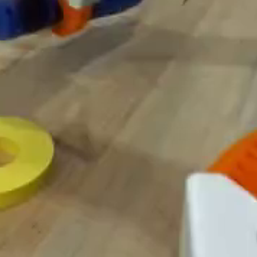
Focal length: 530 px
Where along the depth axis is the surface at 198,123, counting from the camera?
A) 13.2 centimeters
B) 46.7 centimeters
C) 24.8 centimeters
B)
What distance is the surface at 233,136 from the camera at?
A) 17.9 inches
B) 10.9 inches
A)
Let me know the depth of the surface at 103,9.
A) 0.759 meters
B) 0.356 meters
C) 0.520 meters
C)
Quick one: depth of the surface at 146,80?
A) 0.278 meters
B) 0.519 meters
B)
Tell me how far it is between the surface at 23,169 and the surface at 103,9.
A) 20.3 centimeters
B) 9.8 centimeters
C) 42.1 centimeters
A)
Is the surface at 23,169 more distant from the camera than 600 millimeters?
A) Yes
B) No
B)
